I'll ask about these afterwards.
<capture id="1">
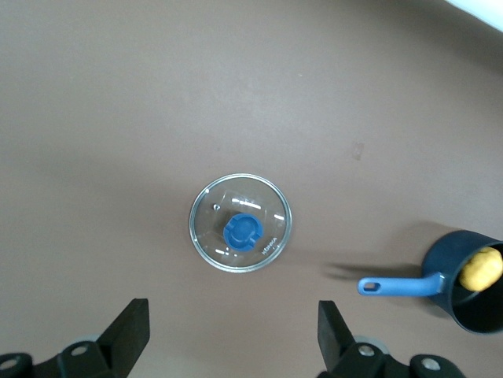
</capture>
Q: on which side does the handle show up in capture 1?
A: right
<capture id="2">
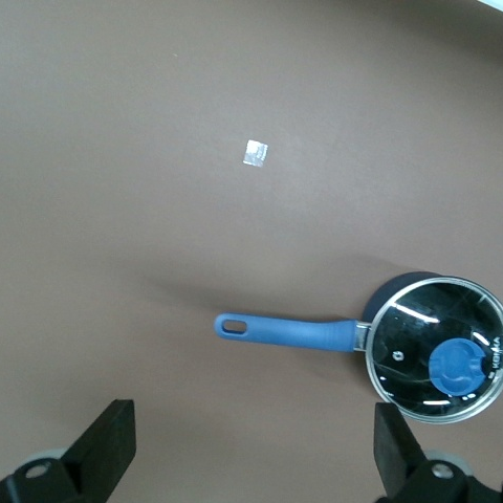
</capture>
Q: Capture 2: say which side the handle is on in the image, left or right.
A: right
